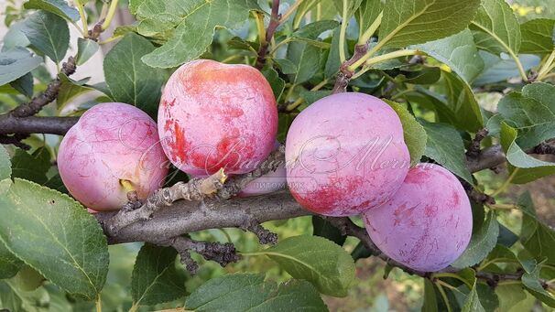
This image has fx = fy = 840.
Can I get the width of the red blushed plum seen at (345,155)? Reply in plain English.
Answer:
A grasp on the red blushed plum seen at (345,155) requires a jaw opening of about 49 millimetres.
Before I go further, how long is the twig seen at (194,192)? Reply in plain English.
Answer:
Taking its longest dimension, the twig seen at (194,192) measures about 74 millimetres.
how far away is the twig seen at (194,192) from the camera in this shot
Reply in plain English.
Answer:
The depth of the twig seen at (194,192) is 314 millimetres.
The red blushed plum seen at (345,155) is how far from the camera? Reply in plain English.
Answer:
From the look of it, the red blushed plum seen at (345,155) is 310 millimetres from the camera.
